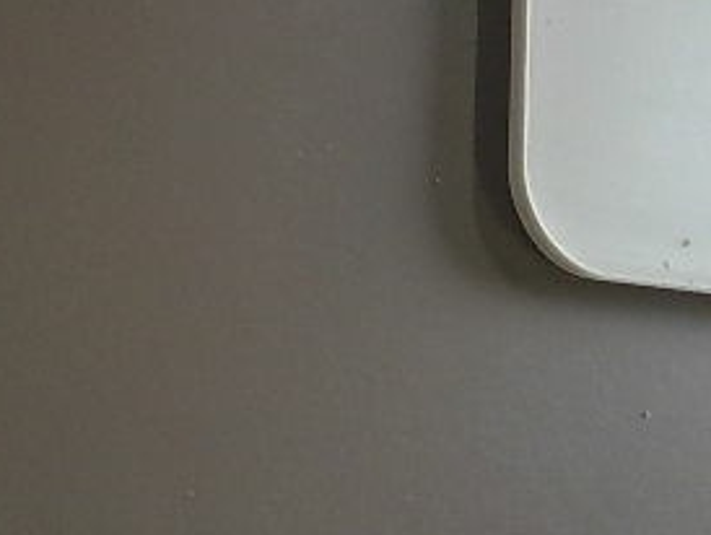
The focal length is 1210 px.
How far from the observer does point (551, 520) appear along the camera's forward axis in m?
0.391

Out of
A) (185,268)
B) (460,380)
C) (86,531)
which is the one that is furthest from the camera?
(460,380)

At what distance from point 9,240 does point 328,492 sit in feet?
0.384

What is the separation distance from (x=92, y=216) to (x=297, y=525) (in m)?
0.105

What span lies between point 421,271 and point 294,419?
0.063 metres

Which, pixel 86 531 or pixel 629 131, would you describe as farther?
pixel 629 131

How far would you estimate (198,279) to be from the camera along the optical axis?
1.114 feet

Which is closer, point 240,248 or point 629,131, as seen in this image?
point 240,248

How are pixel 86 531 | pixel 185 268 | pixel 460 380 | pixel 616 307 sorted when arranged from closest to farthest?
1. pixel 86 531
2. pixel 185 268
3. pixel 460 380
4. pixel 616 307

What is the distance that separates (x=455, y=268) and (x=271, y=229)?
6.5 centimetres

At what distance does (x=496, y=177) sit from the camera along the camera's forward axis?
39.5 centimetres

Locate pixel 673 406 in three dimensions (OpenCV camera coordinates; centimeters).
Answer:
(10.7, 4.7, 42.1)

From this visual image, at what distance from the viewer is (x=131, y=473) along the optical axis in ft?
1.065

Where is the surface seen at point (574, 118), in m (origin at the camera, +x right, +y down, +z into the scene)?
(0.073, -0.050, 0.410)

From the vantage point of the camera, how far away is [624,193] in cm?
41.7

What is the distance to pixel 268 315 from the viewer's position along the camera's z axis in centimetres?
34.9

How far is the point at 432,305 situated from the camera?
37.7cm

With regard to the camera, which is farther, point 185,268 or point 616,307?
point 616,307

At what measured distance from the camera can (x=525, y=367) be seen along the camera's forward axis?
1.287 feet

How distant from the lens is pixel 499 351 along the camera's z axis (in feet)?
1.274

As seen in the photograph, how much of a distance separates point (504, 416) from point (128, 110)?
0.152 m

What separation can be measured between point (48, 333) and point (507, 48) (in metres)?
0.181

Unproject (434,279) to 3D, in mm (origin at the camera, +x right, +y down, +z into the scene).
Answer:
(24, 4, 379)
